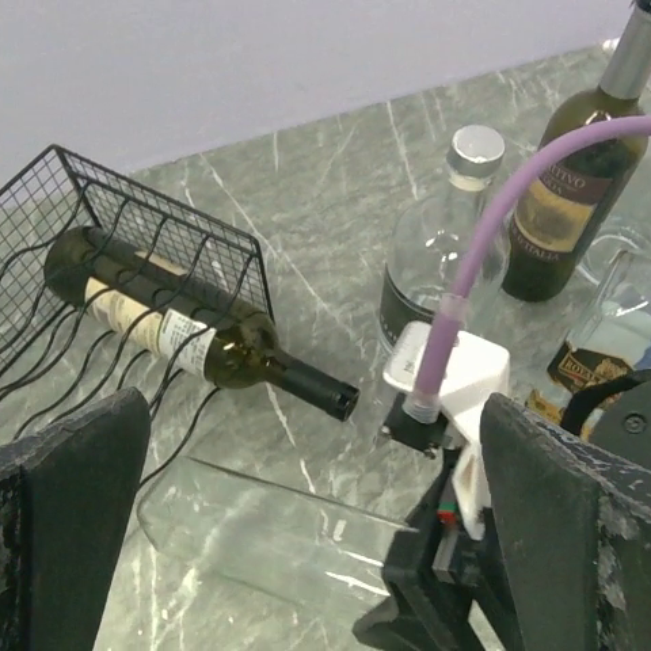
Is the claim 'the labelled bottle at x=433, y=233 is not on the right side of the photo' correct?
A) no
B) yes
Answer: A)
With pixel x growing to the right, is the labelled bottle at x=433, y=233's x-coordinate smaller or larger than the gripper's in the camera image?
A) smaller
B) larger
Answer: B)
